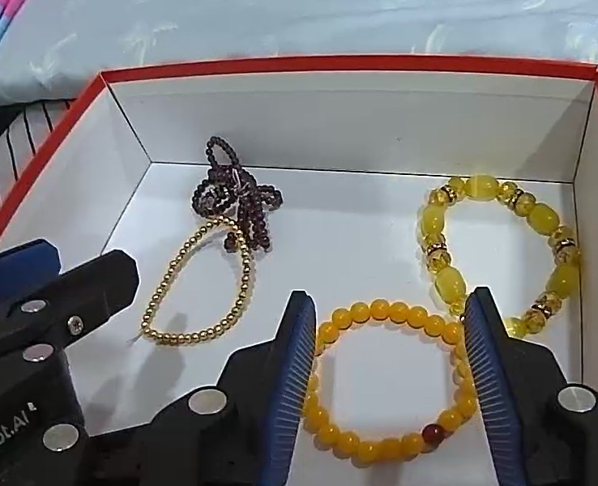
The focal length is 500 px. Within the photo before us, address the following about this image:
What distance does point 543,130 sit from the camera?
18.0 centimetres

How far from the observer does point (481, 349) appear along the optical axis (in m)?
0.100

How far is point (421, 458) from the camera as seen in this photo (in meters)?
0.154

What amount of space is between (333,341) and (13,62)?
1.083 ft

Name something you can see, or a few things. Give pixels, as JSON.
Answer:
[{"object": "chunky yellow bracelet", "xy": [451, 279]}, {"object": "orange bead bracelet", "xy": [354, 441]}]

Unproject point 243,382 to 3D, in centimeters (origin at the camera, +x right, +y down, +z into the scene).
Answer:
(-1.1, 2.6, 9.3)

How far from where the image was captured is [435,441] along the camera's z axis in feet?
0.506

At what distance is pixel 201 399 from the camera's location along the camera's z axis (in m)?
0.084

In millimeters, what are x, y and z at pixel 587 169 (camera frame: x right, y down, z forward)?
(110, -27, 169)

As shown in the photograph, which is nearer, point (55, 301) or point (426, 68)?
point (55, 301)

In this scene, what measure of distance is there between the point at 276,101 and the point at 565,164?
128 mm

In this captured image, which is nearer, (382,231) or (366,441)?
(366,441)

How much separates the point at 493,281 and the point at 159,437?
146 mm

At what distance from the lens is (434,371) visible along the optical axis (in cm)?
17.1

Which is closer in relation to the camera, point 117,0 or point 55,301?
point 55,301

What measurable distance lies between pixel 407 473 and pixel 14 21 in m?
0.475

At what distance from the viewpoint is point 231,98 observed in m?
0.218

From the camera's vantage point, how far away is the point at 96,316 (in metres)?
0.138
